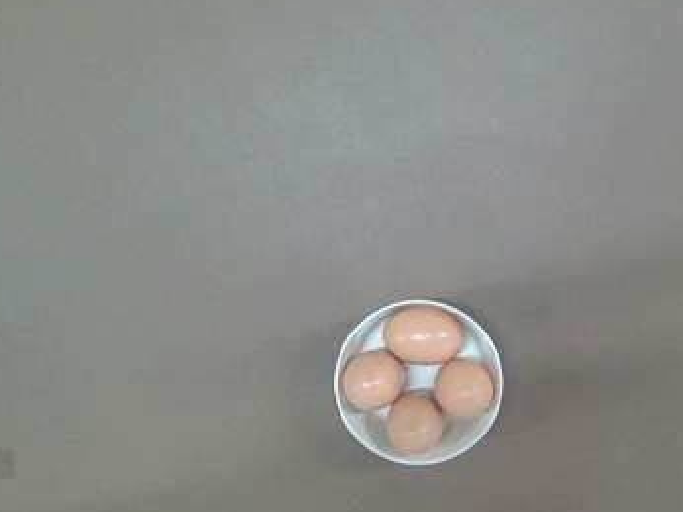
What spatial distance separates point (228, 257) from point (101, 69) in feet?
0.540

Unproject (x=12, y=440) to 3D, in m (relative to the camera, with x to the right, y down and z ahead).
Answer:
(-0.254, 0.145, 0.623)

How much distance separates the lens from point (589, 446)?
0.565 metres

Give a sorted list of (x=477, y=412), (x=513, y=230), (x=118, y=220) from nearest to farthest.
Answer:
(x=477, y=412), (x=513, y=230), (x=118, y=220)

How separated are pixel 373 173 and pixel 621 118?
0.615ft

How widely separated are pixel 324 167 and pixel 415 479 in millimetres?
250

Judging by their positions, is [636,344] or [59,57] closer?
[636,344]

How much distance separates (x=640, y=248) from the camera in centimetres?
54.9

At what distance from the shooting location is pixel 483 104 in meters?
0.556

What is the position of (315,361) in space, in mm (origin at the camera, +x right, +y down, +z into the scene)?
(-19, 81, 587)

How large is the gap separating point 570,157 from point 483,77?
3.42 inches

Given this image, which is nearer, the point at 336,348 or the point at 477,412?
the point at 477,412

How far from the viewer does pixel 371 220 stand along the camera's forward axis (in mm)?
573

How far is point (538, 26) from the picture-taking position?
1.792ft

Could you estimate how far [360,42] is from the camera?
0.564 m

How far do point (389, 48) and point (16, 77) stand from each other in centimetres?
27.5

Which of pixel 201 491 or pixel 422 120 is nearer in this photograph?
pixel 422 120

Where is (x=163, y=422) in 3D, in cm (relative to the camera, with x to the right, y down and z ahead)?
(-13.6, 13.0, 60.6)

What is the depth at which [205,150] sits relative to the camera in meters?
0.585

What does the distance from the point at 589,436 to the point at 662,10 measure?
323 mm

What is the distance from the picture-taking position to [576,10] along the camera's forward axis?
542 millimetres

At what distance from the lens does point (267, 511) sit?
601 millimetres

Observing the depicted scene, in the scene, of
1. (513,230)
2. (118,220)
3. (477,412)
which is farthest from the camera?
(118,220)
